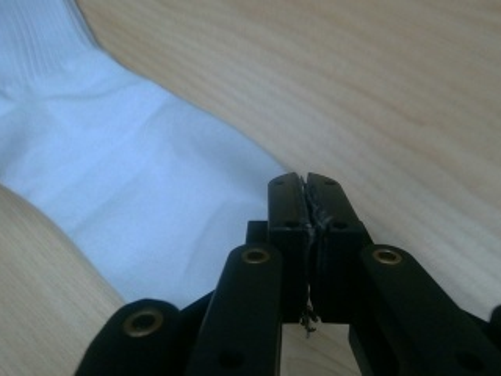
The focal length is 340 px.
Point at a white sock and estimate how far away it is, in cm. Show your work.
Pixel: (141, 174)
Endpoints: (31, 201), (131, 74)
Size in the image = √((131 - 31)² + (201 - 74)²) = 162 px
Physical size ≈ 8.6 cm
Distance = focal length × physical size / size in the image = 340 × 8.6 / 162 = 18.0 cm
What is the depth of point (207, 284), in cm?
15.5
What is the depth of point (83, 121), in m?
0.185
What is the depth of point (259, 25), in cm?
20.5
